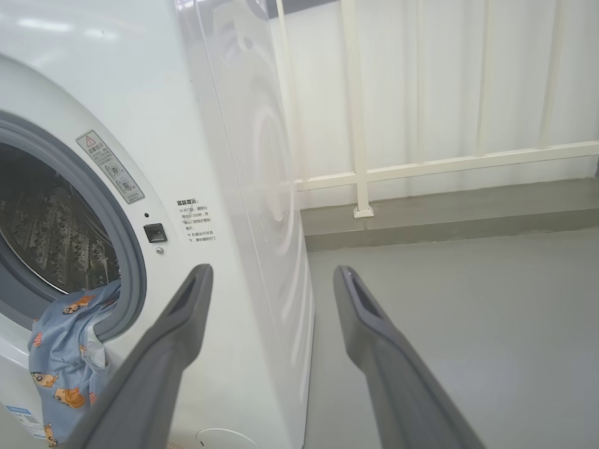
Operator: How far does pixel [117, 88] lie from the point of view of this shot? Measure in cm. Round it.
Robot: 25 cm
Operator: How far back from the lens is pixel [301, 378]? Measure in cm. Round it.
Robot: 56 cm
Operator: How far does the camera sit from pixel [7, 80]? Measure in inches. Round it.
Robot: 11 in
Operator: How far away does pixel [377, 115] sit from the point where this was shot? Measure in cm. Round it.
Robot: 122 cm
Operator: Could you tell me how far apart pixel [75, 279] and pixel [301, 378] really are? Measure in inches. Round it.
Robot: 19 in
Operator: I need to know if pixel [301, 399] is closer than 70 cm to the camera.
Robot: yep
